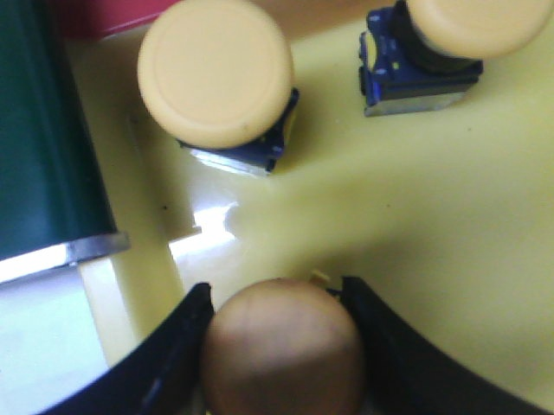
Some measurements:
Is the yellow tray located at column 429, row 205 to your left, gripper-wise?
No
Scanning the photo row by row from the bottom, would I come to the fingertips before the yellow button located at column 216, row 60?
Yes.
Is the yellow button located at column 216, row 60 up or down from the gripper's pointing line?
Shift up.
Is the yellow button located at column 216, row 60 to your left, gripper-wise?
Yes
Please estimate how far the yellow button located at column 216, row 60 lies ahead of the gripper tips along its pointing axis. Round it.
1cm from the fingertips.
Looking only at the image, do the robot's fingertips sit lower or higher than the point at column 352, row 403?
The robot's fingertips are higher in the image.
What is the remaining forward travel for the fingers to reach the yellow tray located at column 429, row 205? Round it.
About 7cm, forward only.
